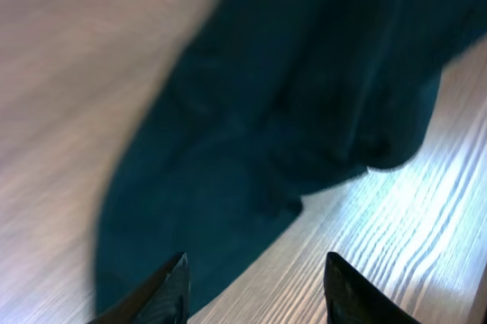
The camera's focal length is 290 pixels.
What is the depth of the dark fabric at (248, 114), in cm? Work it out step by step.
Real span ≈ 23.9 cm
Edges: (176, 65), (344, 180)
Span in the image = √((344 − 176)² + (180 − 65)²) = 204 px
Depth = focal length × real span / span in the image = 290 × 23.9 / 204 = 34.0 cm
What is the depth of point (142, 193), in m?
0.287
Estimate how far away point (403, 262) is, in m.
0.338
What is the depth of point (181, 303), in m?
0.086
